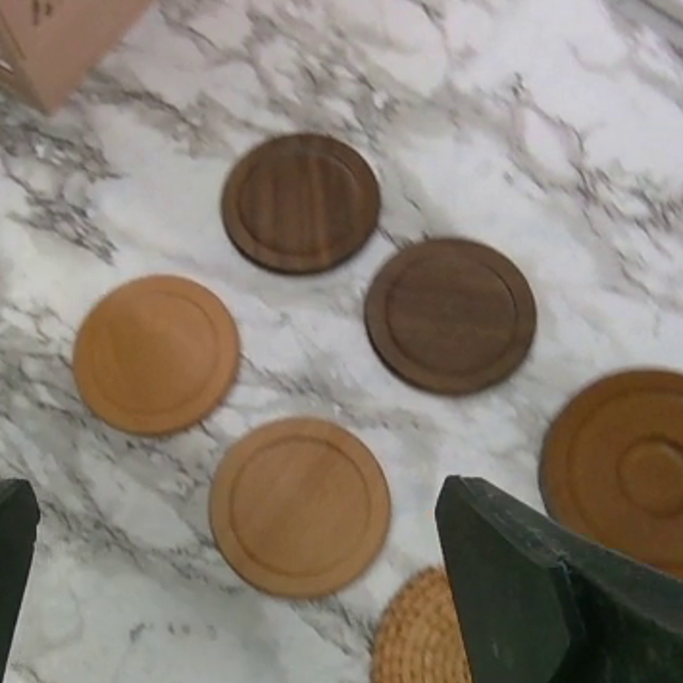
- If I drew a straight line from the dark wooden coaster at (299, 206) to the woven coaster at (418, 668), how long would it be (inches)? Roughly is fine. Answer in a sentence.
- The 3D distance between the dark wooden coaster at (299, 206) and the woven coaster at (418, 668) comes to 10 in.
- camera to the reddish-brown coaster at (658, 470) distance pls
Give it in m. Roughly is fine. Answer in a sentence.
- The z-distance from the camera to the reddish-brown coaster at (658, 470) is 0.37 m.
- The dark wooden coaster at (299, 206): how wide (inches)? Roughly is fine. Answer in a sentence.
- A gripper closing on the dark wooden coaster at (299, 206) needs an opening of about 3 in.
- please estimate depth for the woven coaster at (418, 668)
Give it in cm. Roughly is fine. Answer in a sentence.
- From where the picture was taken, the woven coaster at (418, 668) is about 35 cm away.
